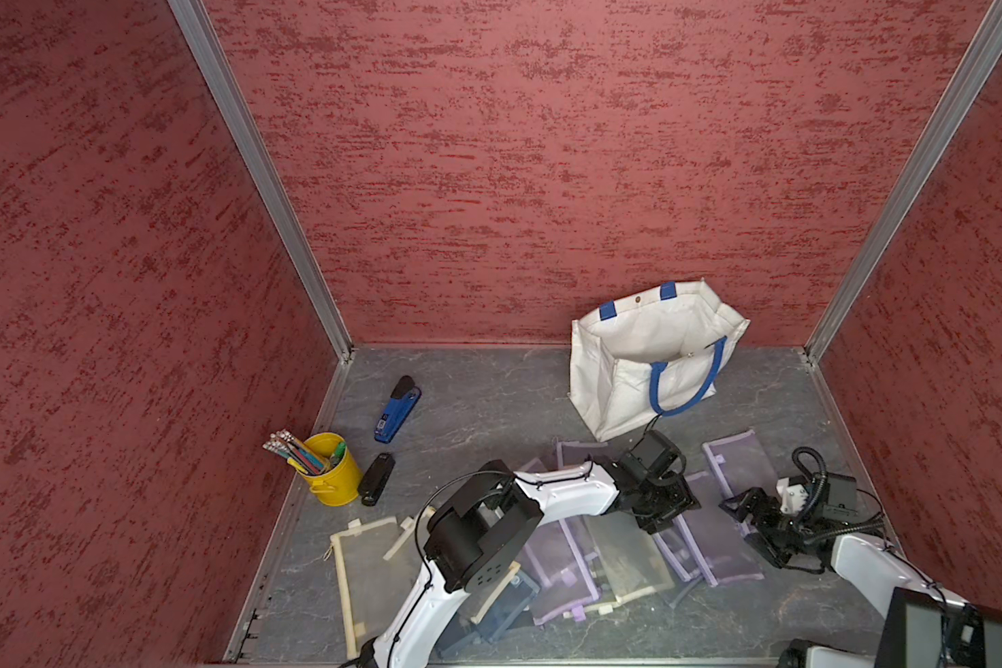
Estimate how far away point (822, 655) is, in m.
0.632
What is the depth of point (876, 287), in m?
1.046
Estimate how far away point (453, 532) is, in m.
0.562
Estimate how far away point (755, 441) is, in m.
1.048
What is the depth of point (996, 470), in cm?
76.2
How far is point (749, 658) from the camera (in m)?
0.803
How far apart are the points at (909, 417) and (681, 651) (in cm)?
61.9
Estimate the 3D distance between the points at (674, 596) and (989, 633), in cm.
46.1
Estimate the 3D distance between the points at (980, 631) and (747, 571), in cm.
43.9
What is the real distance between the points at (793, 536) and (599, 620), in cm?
34.3
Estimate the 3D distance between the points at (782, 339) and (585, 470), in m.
0.814
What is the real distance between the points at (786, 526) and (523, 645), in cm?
46.5
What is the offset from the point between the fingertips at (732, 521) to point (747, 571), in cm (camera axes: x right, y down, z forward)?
2.0, 8.4, -2.2
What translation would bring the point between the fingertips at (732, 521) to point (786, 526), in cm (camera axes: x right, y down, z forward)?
4.2, -2.5, -12.6
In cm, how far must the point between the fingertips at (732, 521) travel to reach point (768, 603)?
14.5
